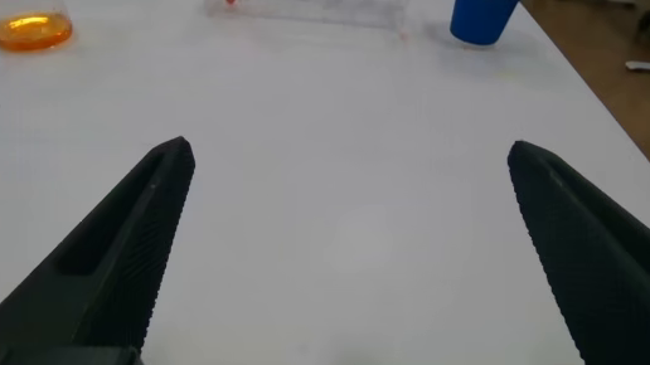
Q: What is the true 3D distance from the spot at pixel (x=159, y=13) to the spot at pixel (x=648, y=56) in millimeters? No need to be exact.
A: ~2639 millimeters
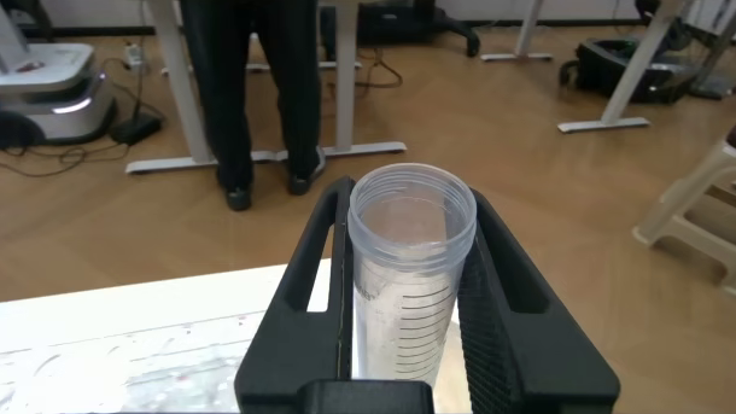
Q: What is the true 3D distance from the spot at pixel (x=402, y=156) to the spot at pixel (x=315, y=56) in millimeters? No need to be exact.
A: ~705 millimeters
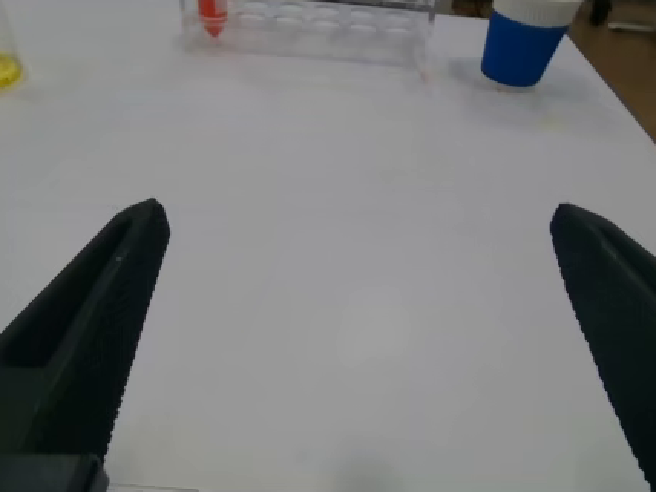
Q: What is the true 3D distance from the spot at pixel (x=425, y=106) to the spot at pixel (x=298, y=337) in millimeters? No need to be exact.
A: ~276 millimeters
